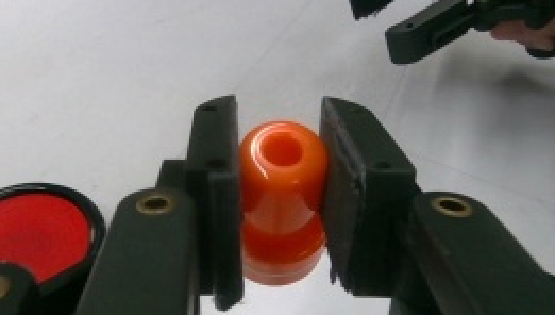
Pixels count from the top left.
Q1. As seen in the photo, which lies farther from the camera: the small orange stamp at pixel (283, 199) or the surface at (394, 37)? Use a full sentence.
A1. Of the small orange stamp at pixel (283, 199) and the surface at (394, 37), the one with the larger depth is the surface at (394, 37).

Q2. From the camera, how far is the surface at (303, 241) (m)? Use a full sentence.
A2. The distance between the lens and the surface at (303, 241) is 0.103 m.

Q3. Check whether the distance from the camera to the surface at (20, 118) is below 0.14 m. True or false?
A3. false

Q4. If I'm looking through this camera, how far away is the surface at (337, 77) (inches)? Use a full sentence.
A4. Along the camera's viewing axis, the surface at (337, 77) is 12.5 in out.

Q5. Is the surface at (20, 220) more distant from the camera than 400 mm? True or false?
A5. false

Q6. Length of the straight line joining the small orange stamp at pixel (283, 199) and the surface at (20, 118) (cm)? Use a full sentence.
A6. The actual distance between the small orange stamp at pixel (283, 199) and the surface at (20, 118) is close to 21.6 cm.

